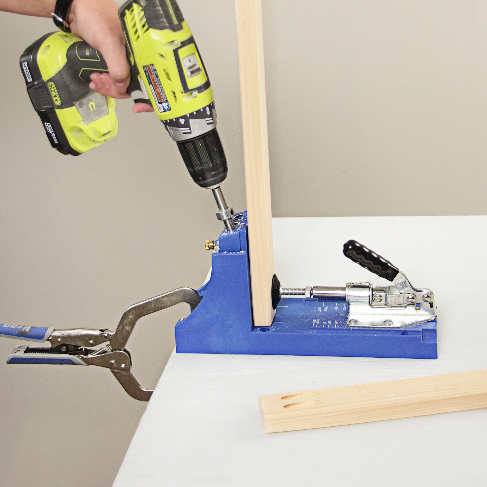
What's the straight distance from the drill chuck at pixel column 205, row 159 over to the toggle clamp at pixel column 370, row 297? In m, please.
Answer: Roughly 0.197 meters.
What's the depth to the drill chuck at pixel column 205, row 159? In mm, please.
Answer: Roughly 689 millimeters.
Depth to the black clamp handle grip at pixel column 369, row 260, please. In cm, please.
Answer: Roughly 69.9 centimeters.
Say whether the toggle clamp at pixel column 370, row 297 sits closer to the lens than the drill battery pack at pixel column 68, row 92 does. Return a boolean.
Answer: True
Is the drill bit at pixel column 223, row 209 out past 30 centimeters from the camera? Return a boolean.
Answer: True
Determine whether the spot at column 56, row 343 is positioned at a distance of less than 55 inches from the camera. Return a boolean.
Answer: True
